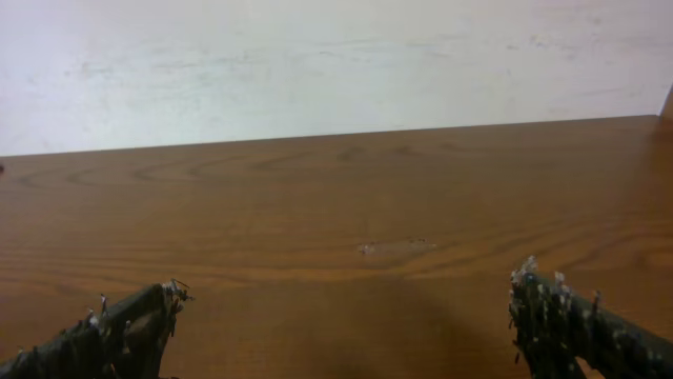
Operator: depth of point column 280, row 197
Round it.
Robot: 0.45 meters
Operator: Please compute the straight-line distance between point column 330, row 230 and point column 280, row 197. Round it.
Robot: 0.10 meters
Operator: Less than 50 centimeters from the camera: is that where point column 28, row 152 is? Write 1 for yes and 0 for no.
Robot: 0
